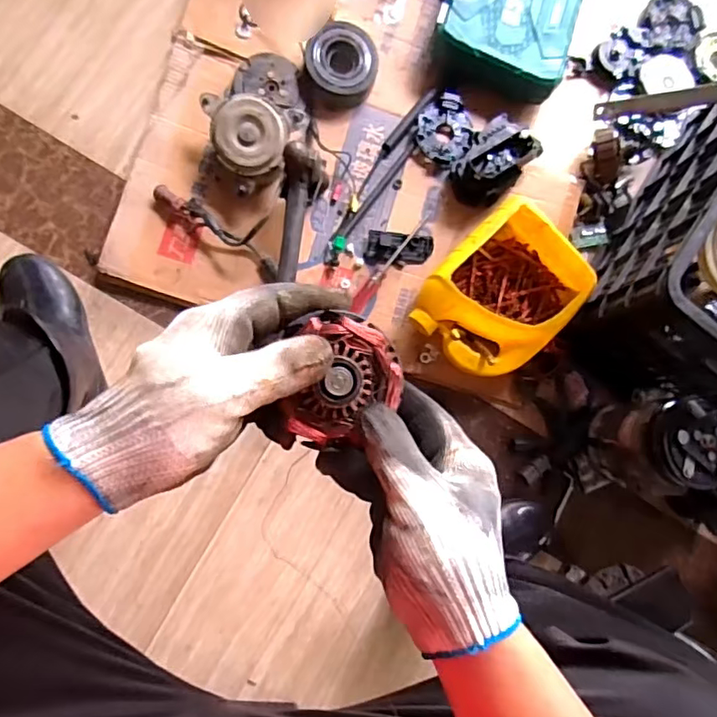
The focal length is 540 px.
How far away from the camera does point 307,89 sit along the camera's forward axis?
0.855 m

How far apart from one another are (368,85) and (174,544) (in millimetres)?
718

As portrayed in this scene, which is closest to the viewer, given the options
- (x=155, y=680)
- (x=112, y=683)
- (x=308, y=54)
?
(x=112, y=683)

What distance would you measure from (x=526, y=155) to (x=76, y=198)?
0.642 m

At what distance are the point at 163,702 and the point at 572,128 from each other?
934mm

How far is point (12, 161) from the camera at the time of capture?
31.75 inches

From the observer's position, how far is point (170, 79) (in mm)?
837

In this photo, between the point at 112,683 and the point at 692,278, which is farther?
the point at 692,278

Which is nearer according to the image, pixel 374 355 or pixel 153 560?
pixel 374 355

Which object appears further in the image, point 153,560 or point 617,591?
point 153,560

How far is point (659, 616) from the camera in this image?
64.7 centimetres

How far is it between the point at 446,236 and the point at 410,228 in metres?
0.058

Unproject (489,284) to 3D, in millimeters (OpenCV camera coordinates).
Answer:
(192, -103, 798)

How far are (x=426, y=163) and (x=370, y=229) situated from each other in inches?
5.16

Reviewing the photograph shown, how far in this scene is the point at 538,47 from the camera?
827 mm

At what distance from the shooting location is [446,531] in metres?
0.262

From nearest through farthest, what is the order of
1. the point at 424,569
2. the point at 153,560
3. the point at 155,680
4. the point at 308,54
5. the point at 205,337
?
the point at 424,569
the point at 205,337
the point at 155,680
the point at 153,560
the point at 308,54

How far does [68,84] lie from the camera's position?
833mm

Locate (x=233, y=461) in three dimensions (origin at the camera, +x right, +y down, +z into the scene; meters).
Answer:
(-0.175, 0.150, 0.758)

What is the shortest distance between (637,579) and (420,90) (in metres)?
0.768

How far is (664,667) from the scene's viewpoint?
0.335m

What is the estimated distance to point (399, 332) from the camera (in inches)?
32.01

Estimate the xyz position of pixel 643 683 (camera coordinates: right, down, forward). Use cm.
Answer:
(18.9, 21.5, 33.3)
